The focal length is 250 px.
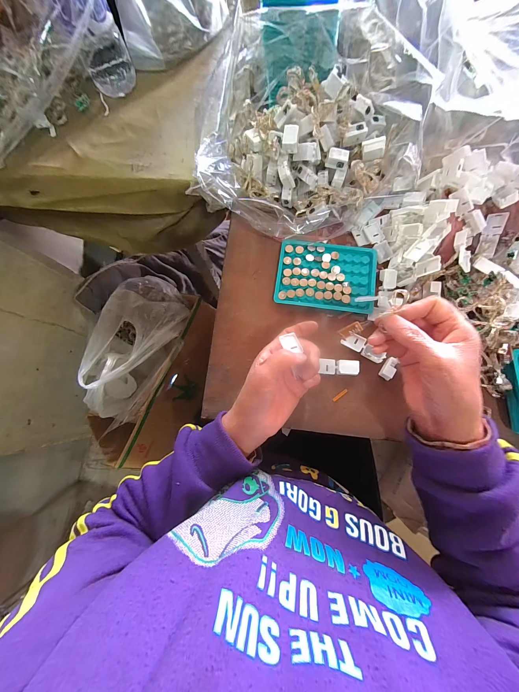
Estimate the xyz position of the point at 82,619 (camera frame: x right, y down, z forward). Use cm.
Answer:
(-10.3, 16.0, 14.4)

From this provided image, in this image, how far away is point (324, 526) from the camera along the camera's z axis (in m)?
0.238

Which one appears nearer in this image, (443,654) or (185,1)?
(443,654)

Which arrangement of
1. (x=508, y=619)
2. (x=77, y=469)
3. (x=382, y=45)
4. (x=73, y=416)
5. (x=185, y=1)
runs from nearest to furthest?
(x=508, y=619) < (x=382, y=45) < (x=185, y=1) < (x=73, y=416) < (x=77, y=469)

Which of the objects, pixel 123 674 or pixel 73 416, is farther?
pixel 73 416

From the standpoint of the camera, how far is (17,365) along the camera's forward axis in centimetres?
53.8

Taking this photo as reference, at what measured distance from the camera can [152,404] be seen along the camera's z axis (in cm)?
55.2

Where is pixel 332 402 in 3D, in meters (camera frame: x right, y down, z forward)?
(0.092, 0.071, 0.309)

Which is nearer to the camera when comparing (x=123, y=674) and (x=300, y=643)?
(x=123, y=674)

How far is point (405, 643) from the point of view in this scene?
16.4cm

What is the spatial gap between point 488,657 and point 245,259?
0.420 metres

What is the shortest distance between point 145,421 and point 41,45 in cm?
56.6

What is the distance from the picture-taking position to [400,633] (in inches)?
6.66

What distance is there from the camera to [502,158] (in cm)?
28.9

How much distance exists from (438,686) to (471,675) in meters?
0.027

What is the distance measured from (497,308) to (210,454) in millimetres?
345

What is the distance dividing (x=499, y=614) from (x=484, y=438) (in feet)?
0.510

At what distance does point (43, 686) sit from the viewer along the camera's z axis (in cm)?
11.6

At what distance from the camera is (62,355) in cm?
66.5

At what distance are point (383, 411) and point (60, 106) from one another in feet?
2.193

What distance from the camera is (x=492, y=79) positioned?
0.226 meters

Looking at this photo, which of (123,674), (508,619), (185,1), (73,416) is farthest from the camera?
(73,416)

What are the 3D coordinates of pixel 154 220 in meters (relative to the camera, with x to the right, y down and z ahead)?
(-0.183, -0.219, 0.431)
